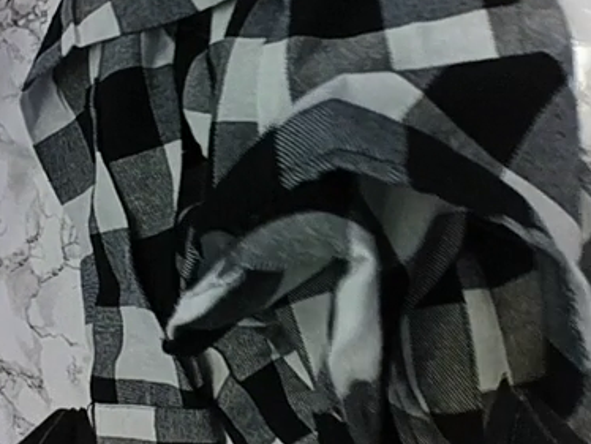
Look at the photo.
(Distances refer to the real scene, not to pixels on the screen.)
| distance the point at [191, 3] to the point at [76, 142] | 5 in |
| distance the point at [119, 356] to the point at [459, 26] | 9 in |
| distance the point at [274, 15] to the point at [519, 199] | 5 in |
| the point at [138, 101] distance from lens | 10 in |
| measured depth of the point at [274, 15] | 8 in |
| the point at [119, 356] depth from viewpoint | 10 in |
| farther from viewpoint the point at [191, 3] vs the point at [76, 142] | The point at [76, 142] |
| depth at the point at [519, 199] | 5 in |
